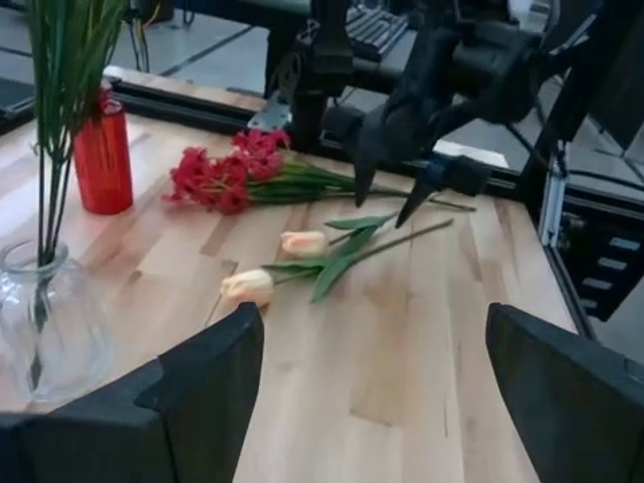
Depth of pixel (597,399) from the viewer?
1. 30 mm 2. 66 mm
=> 2
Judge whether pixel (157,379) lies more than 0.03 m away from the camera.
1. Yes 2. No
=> 1
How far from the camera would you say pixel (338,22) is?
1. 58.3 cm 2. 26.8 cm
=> 1
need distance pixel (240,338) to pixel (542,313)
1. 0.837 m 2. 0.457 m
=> 2
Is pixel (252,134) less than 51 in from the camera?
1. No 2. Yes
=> 2
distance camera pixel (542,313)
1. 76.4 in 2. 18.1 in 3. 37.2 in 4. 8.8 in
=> 2
